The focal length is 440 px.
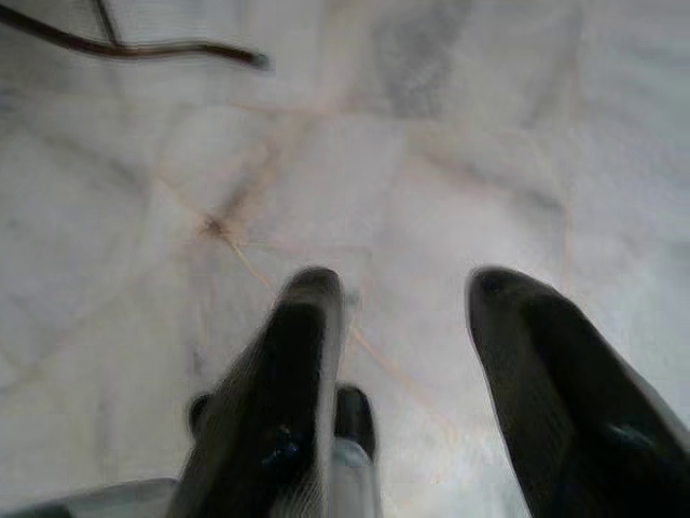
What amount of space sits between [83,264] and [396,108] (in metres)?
0.608

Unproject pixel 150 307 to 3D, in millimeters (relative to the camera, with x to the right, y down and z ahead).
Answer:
(-317, 86, 700)

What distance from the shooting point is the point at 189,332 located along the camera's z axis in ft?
2.226

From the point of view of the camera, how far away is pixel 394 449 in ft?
1.995

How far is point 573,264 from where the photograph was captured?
654mm

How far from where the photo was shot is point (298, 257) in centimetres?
68.8

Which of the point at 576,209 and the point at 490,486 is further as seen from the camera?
the point at 576,209

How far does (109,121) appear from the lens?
2.696ft

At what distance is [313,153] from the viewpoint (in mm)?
732

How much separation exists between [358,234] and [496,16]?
0.483 metres

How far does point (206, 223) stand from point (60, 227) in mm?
303

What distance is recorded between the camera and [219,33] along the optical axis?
824 mm

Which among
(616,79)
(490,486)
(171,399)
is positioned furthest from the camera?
(616,79)

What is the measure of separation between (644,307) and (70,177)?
3.244 ft

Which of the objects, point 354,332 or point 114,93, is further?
point 114,93

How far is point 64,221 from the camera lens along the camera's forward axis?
2.622ft

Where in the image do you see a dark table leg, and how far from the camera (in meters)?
(130,50), 0.696 meters

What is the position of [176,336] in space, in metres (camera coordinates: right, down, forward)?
(-0.267, 0.129, 0.680)
